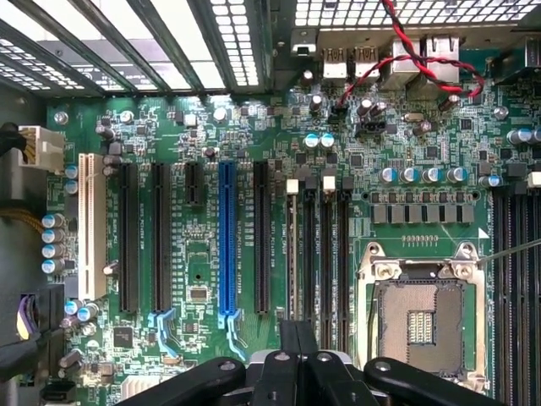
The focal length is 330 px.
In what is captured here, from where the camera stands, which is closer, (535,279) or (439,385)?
(439,385)

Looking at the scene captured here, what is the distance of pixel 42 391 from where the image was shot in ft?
0.665

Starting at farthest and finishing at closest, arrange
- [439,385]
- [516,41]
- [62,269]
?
[62,269], [516,41], [439,385]

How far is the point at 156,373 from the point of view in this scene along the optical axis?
20.6 centimetres

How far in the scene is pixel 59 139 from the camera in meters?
0.204

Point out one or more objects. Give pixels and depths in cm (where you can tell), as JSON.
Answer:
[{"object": "CPU socket", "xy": [418, 326], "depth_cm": 20.1}, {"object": "ram", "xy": [292, 254]}]

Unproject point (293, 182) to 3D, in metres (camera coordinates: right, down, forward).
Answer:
(0.013, -0.014, 0.187)

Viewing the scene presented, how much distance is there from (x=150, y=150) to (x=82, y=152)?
0.142 ft

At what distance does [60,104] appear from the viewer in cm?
21.0

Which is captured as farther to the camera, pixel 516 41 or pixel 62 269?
pixel 62 269

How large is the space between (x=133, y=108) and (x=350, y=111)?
0.136 meters

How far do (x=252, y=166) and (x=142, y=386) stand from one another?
5.86 inches

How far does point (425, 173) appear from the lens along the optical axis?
20.0 cm

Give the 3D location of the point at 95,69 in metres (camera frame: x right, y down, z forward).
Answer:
(-0.092, -0.073, 0.174)

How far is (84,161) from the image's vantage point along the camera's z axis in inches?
7.61

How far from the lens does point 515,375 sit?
0.199m

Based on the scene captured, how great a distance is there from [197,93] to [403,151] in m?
0.133

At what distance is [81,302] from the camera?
205 millimetres
